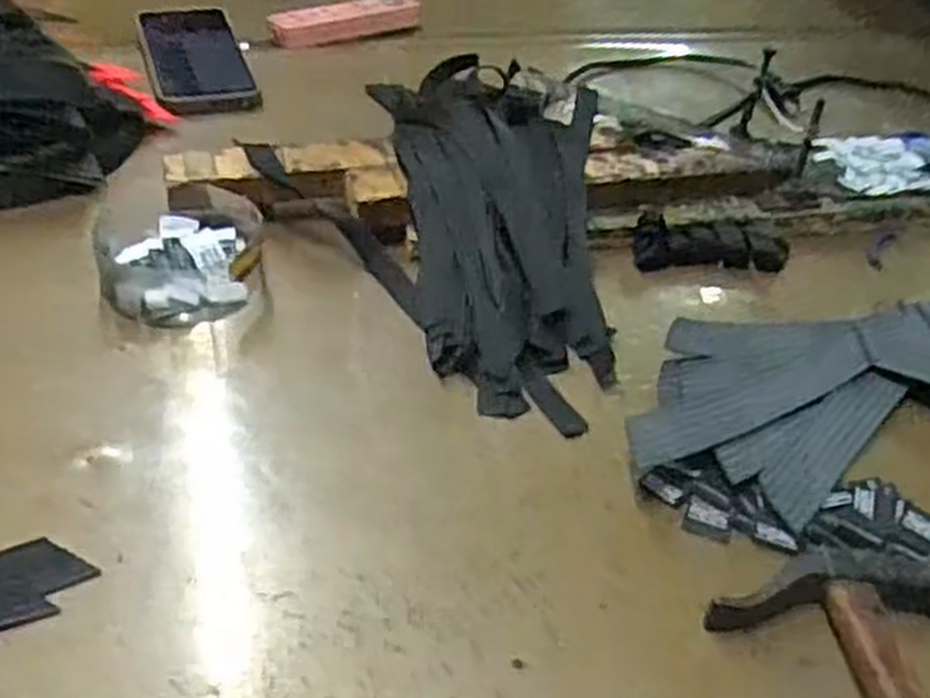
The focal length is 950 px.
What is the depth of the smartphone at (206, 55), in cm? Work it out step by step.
Edges: (137, 15), (261, 106)
Real size parallel to the image plane ≈ 13.0 cm
Size in pixels = √((261 − 137)² + (106 − 15)²) = 154 px
Distance from the camera = focal length × real size / size in pixels = 950 × 13.0 / 154 = 80.2 cm
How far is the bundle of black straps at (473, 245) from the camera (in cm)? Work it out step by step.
Edges: (477, 65), (477, 409)
Real size parallel to the image plane ≈ 22.0 cm
Size in pixels = 409 − 65 = 344 px
Distance from the camera = focal length × real size / size in pixels = 950 × 22.0 / 344 = 60.8 cm
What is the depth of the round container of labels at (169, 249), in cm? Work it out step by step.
Edges: (94, 252), (260, 252)
Real size parallel to the image plane ≈ 10.3 cm
Size in pixels = 260 − 94 = 166 px
Distance from the camera = focal length × real size / size in pixels = 950 × 10.3 / 166 = 58.9 cm
